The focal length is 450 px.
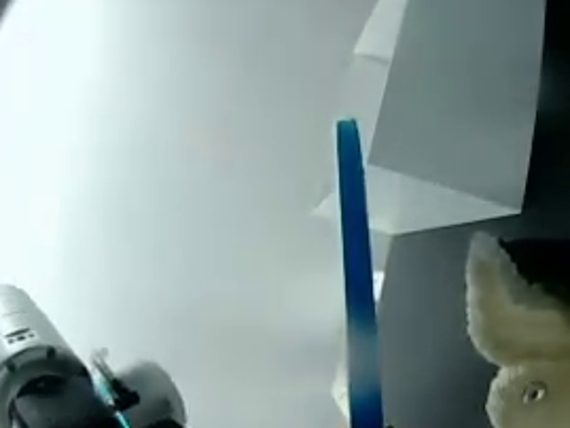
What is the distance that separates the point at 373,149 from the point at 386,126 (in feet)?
0.071

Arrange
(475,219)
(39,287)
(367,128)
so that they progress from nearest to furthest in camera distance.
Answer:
1. (475,219)
2. (367,128)
3. (39,287)

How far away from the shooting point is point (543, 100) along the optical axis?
33.9cm

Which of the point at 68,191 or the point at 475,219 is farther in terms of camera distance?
the point at 68,191

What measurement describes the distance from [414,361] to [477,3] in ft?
1.307

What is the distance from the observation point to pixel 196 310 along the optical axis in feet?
5.098

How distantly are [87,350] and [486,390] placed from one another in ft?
5.071

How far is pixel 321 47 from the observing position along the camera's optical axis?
1.648 meters

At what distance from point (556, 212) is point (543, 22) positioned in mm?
211

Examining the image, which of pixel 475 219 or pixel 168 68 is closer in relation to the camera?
pixel 475 219

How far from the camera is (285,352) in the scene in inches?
61.09

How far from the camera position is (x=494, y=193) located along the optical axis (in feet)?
1.113

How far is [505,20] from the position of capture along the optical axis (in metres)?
0.356

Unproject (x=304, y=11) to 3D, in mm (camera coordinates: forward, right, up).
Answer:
(1656, 44, 805)

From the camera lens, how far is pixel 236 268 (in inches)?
61.99

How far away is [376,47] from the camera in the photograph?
67.7 centimetres

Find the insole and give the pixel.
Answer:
(350,257)

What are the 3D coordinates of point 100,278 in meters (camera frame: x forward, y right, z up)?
(1.547, -0.688, -0.214)
